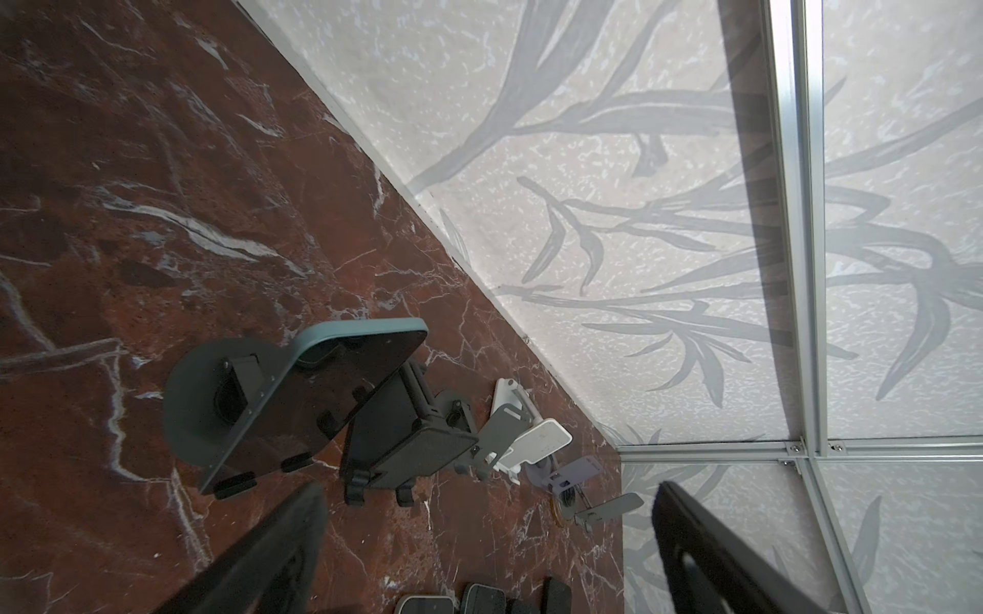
(1) What is the Euclidean distance from the gripper fingertips to the round-based stand near 196,425, in m? Roughly is fine.
Solution: 0.23 meters.
